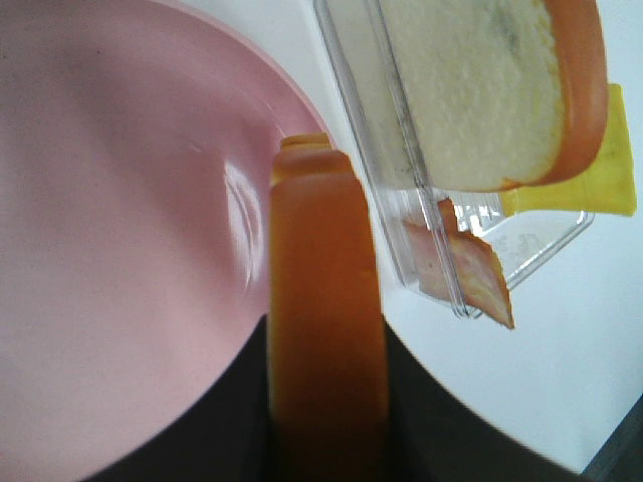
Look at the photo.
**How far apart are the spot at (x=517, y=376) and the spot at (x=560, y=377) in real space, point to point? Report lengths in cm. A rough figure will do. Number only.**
6

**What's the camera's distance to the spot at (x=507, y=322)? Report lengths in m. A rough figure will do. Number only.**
0.22

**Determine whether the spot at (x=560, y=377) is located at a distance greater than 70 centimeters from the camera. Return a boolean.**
False

